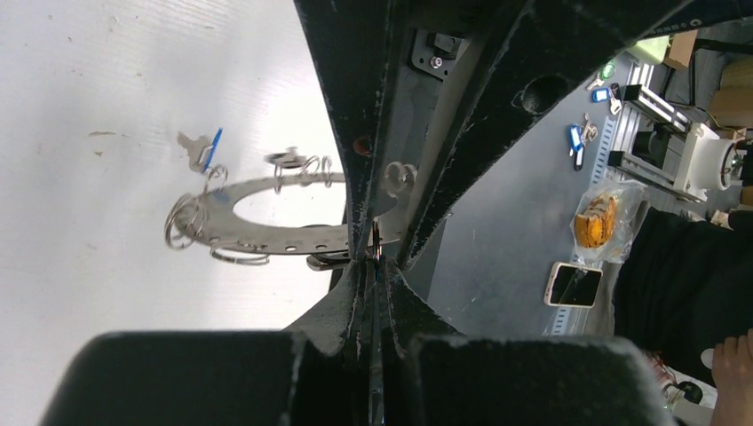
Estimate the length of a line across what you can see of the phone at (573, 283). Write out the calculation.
Actual size ≈ 7.8 cm
Endpoints: (569, 305), (577, 265)
Size in the image = √((577 − 569)² + (305 − 265)²) = 41 px
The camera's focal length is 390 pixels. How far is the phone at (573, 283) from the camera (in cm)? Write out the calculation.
Depth = focal length × actual size ÷ size in the image = 390 × 7.8 ÷ 41 = 74.2 cm
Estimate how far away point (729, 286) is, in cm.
84.0
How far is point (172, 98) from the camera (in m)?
0.331
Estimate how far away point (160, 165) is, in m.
0.335
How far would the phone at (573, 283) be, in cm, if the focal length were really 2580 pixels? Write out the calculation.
Depth = focal length × actual size ÷ size in the image = 2580 × 7.8 ÷ 41 = 490.8 cm
